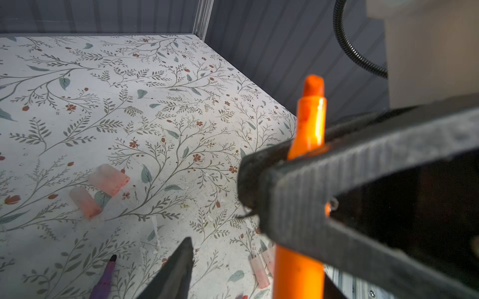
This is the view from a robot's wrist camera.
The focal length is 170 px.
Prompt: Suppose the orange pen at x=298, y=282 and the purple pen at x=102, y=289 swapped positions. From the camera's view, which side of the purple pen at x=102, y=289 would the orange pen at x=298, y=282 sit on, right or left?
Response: Left

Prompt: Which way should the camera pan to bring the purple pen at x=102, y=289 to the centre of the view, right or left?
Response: Left

